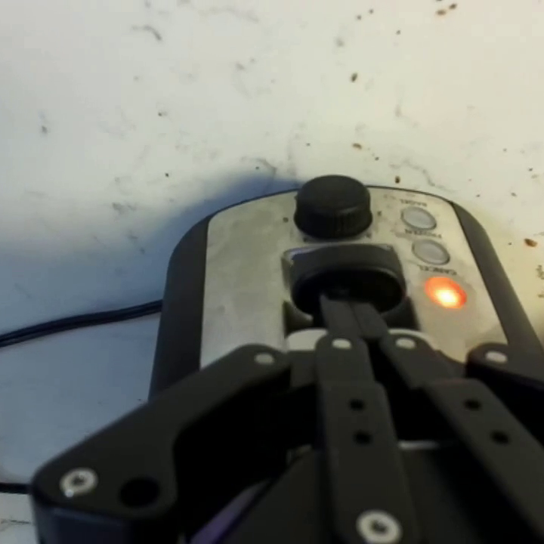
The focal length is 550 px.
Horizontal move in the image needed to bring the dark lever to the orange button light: right.
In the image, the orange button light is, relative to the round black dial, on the right.
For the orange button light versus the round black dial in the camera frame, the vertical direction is down.
